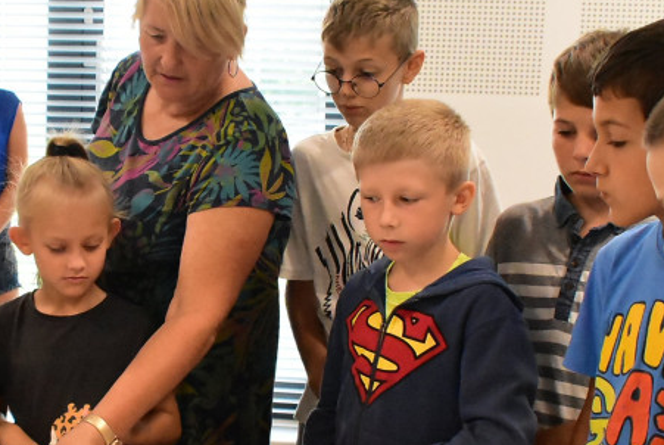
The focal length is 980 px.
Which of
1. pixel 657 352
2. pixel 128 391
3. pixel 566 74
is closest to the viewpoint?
pixel 657 352

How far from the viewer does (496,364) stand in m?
1.69

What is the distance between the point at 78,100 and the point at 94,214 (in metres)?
2.98

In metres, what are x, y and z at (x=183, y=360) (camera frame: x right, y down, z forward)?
(-0.27, 0.25, 1.77)

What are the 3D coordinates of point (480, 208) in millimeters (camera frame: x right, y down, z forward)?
(334, -31, 2349)

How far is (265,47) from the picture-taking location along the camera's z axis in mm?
4634

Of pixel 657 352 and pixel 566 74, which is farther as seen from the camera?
pixel 566 74

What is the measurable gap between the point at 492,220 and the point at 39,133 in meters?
2.97

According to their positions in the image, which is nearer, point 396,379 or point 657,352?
point 657,352

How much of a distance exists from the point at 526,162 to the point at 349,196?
79.2 inches

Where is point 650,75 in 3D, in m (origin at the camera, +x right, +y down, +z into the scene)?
(0.46, -0.21, 1.54)

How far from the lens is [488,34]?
13.7 ft

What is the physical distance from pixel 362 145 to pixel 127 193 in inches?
19.2

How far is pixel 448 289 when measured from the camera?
1744 mm

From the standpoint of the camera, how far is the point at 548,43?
420 cm

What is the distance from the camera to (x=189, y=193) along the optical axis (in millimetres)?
1913

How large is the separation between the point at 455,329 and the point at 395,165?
314 millimetres

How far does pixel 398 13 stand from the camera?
7.79 ft

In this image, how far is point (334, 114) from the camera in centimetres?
473

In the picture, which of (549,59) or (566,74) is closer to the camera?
(566,74)

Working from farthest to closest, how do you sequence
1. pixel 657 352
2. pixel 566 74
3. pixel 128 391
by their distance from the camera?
1. pixel 566 74
2. pixel 128 391
3. pixel 657 352

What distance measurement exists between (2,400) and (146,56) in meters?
0.76

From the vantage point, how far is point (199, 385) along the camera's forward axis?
199 cm
